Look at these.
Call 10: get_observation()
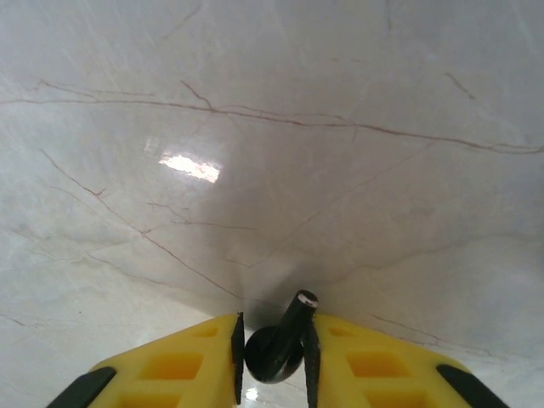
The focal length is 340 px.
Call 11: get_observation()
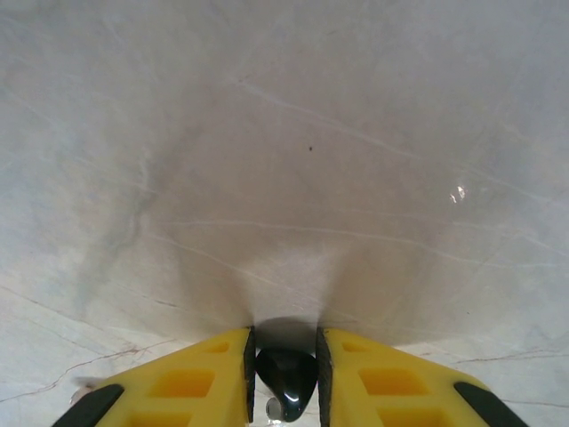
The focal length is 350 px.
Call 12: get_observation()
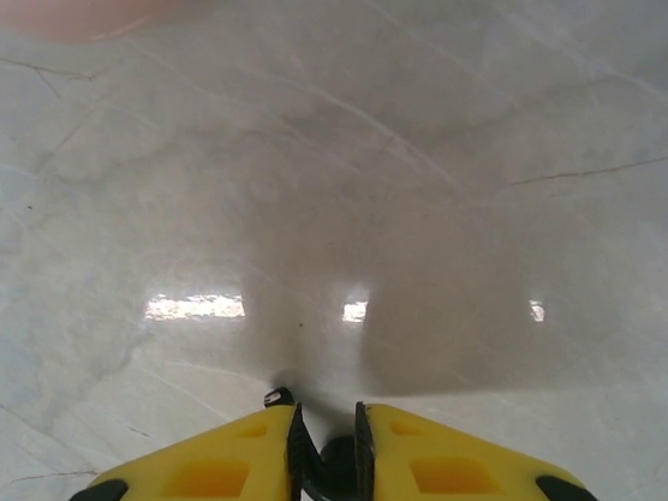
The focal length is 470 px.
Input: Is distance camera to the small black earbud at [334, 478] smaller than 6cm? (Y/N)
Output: N
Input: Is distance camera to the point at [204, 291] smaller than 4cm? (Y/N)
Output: N
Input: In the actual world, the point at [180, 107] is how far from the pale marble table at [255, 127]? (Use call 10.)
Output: 1.6cm
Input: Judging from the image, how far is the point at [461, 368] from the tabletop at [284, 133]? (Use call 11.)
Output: 8.2cm
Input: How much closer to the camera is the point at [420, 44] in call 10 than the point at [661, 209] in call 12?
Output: 2.3cm
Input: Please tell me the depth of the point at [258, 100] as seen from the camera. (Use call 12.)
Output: 7.4cm
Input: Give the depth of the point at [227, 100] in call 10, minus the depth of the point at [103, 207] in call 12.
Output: -2.0cm
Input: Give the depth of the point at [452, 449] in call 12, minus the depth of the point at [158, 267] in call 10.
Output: -2.1cm
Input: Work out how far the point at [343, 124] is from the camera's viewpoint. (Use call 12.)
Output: 7.4cm
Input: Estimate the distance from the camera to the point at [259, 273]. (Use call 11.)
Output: 8.0cm
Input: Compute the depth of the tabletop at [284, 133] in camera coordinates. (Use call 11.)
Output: 6.1cm
